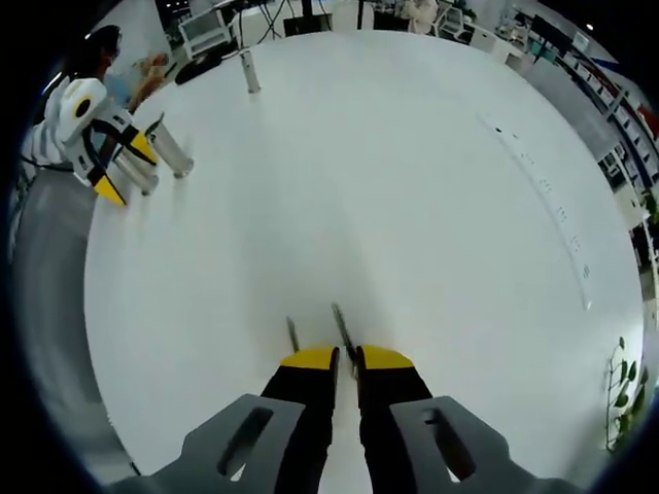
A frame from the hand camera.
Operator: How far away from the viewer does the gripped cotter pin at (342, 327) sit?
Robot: 125 millimeters.
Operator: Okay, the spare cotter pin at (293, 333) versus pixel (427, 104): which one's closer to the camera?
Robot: The spare cotter pin at (293, 333).
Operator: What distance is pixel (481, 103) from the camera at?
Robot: 224 millimeters.
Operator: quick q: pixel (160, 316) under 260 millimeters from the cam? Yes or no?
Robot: Yes.
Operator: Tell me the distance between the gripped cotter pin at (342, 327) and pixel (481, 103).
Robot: 360 millimeters.
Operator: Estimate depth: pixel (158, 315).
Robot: 121 millimeters.
